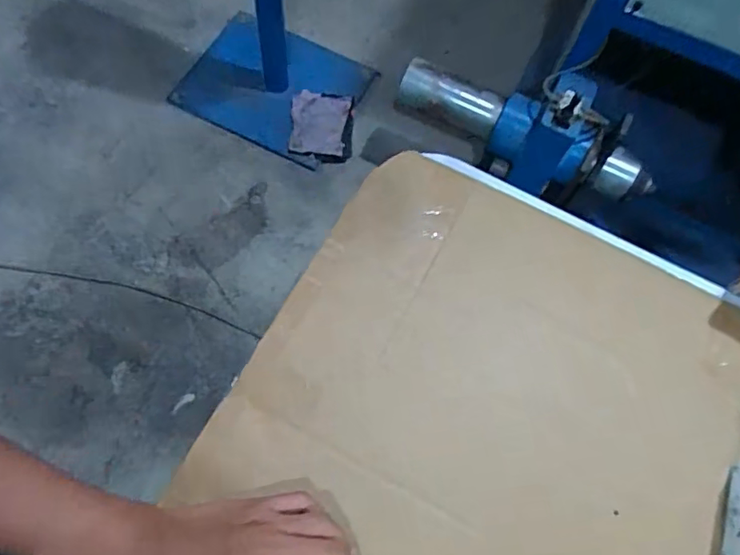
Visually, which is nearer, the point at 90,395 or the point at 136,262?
the point at 90,395

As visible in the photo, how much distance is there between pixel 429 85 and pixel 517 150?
0.251 m

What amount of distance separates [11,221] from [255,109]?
2.151ft

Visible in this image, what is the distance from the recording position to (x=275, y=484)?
0.464 meters

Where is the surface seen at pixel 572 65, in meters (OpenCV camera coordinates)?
(0.462, -0.485, 1.276)

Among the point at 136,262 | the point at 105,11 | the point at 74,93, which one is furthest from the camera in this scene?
the point at 105,11

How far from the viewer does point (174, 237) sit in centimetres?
134.8

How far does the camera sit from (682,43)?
3.773ft

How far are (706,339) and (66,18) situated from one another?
1772 millimetres

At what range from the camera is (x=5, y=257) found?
1283 millimetres

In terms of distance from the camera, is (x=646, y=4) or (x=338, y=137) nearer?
(x=646, y=4)

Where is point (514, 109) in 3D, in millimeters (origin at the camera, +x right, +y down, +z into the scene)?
(309, -362, 1201)

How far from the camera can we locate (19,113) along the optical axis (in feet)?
4.653

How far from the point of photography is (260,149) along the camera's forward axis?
57.62 inches

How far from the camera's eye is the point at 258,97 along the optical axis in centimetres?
152.5

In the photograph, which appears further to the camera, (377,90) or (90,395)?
(377,90)

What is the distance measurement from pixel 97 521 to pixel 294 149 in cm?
116.6

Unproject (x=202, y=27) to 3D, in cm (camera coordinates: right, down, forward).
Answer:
(-49.3, -73.4, 163.9)

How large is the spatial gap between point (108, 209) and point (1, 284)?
0.933 feet

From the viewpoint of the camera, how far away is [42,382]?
1.182 m

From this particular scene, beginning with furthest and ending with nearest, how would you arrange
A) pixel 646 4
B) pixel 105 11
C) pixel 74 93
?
pixel 105 11, pixel 74 93, pixel 646 4

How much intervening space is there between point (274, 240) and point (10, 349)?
2.032 feet

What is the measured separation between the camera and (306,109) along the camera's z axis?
1.496m
